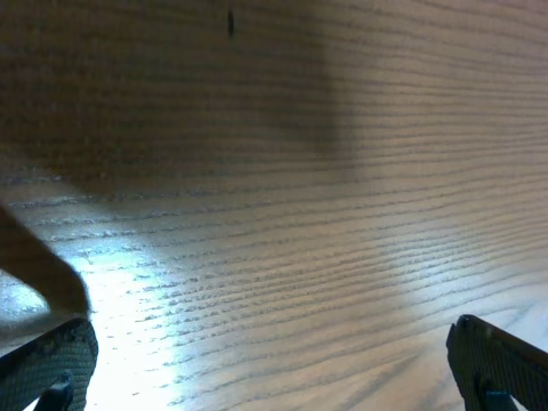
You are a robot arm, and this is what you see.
1. Tell me the distance between pixel column 258, row 130 and pixel column 528, row 170.
A) 16 cm B) 9 cm
A
2. depth of pixel column 476, row 147
A) 9 cm B) 30 cm C) 17 cm
C
3. does pixel column 238, row 78 sit further than 8 cm away from the lens
A) Yes B) No
A
4. Does the gap between the lens and pixel column 53, row 360 exceed 4.2 cm?
A) Yes B) No
A
5. Could you tell me how far apart pixel column 238, row 78 and pixel column 536, row 321 really are?
A) 48 cm B) 28 cm
B
6. In the actual world, pixel column 53, row 360 is how far from pixel column 476, row 147?
A) 10 cm B) 18 cm C) 6 cm D) 31 cm
B
7. Give me the range from the camera to pixel column 528, row 170.
A) 28 cm B) 20 cm
B
